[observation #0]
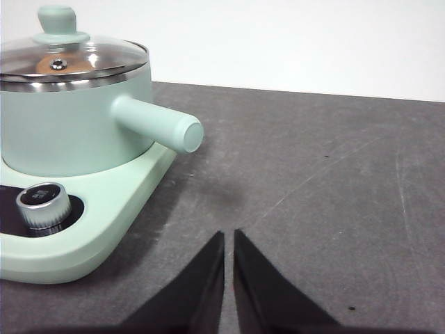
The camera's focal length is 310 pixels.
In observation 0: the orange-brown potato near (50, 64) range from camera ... 253 millimeters
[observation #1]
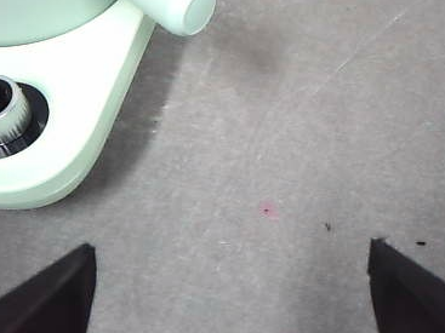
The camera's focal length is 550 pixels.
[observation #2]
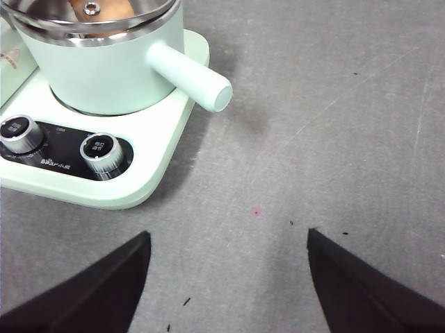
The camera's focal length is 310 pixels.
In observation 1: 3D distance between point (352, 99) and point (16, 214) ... 227 millimeters
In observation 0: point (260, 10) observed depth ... 631 millimeters
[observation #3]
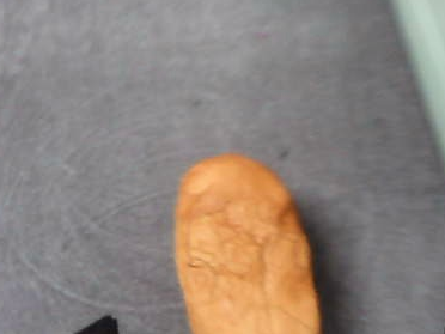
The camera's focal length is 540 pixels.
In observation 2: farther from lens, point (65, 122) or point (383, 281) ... point (65, 122)
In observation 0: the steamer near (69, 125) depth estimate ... 265 millimeters
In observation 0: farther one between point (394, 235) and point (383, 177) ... point (383, 177)
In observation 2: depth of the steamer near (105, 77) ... 287 millimeters
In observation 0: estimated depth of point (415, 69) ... 642 millimeters
